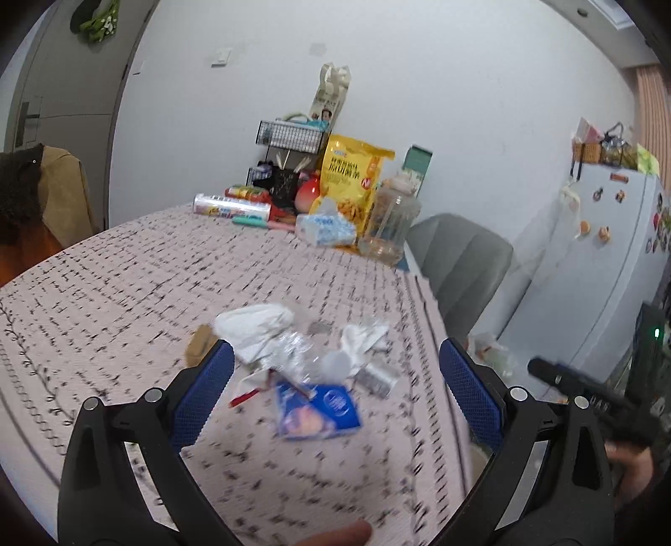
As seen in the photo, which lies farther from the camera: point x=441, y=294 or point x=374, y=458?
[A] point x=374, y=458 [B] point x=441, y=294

B

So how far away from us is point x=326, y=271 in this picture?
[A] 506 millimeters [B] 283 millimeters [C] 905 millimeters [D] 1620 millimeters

A

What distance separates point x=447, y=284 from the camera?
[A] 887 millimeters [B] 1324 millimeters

A

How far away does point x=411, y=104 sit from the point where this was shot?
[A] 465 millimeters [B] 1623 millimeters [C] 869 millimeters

C

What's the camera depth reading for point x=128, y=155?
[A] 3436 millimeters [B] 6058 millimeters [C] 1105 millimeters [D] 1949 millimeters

C

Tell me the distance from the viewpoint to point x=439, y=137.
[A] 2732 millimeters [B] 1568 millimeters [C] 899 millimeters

C

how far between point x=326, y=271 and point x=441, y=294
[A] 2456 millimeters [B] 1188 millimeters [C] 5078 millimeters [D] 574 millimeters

D

